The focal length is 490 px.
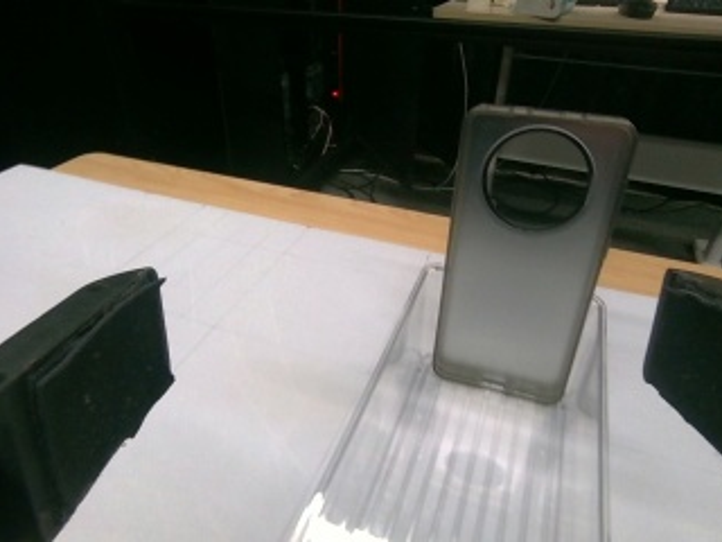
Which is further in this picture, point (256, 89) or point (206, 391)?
point (256, 89)

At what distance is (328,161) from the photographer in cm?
207.8

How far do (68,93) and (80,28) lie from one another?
0.175m

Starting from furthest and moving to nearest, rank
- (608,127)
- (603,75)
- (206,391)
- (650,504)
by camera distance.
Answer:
(603,75) > (206,391) > (650,504) > (608,127)

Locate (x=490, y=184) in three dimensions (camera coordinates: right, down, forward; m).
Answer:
(0.068, -0.045, 0.256)

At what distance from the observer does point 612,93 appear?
151.5 centimetres

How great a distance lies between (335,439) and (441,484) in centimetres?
6.4

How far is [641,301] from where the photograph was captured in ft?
1.229

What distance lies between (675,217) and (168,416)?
6.790 ft

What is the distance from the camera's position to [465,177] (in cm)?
25.6

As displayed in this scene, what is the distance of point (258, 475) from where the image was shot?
26.2cm

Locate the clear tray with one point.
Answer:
(474,464)

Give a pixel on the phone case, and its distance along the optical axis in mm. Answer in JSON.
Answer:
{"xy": [529, 249], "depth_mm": 260}

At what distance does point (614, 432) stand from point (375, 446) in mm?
139

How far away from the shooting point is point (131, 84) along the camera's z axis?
57.31 inches

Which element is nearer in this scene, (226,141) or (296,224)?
(296,224)

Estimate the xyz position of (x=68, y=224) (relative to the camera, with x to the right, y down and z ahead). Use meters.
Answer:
(-0.285, -0.045, 0.478)

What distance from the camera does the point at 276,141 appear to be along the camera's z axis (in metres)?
1.724

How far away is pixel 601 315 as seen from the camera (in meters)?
0.259
